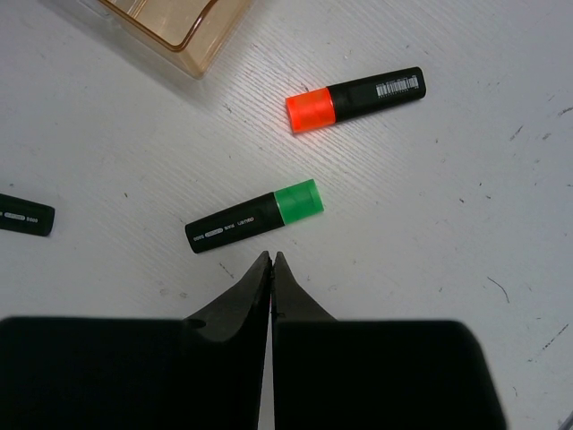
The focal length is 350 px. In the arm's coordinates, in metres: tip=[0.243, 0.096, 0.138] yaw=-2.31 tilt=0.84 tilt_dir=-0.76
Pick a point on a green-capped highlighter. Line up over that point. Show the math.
Green-capped highlighter: at (255, 217)
Going straight down, the gripper lands at: (273, 233)
Error right in the picture ~ -0.014 m
Error up in the picture ~ 0.013 m
Picture right, in the arm's axes = (cos(yaw), sin(yaw)) = (cos(-2.31), sin(-2.31)) = (-0.674, -0.739)
Picture up, in the arm's axes = (-sin(yaw), cos(yaw)) = (0.739, -0.674)
Move = error right * picture right + error up * picture up = -0.014 * (-0.674, -0.739) + 0.013 * (0.739, -0.674) = (0.019, 0.002) m
New position = tip + move = (0.243, 0.096) + (0.019, 0.002) = (0.262, 0.098) m
Distance to move = sqrt(0.019**2 + 0.002**2) = 0.019 m
Lined up before the move (within 0.02 m)? 0.019 < 0.02, so yes
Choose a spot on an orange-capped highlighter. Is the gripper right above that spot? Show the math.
Orange-capped highlighter: at (355, 98)
Going straight down, the gripper lands at: (273, 233)
Error right in the picture ~ 0.058 m
Error up in the picture ~ 0.101 m
Picture right, in the arm's axes = (cos(yaw), sin(yaw)) = (cos(-2.31), sin(-2.31)) = (-0.674, -0.739)
Picture up, in the arm's axes = (-sin(yaw), cos(yaw)) = (0.739, -0.674)
Move = error right * picture right + error up * picture up = 0.058 * (-0.674, -0.739) + 0.101 * (0.739, -0.674) = (0.036, -0.111) m
New position = tip + move = (0.243, 0.096) + (0.036, -0.111) = (0.279, -0.015) m
Distance to move = sqrt(0.036**2 + (-0.111)**2) = 0.117 m
Lined up (within 0.02 m)? 0.117 >= 0.02, so no
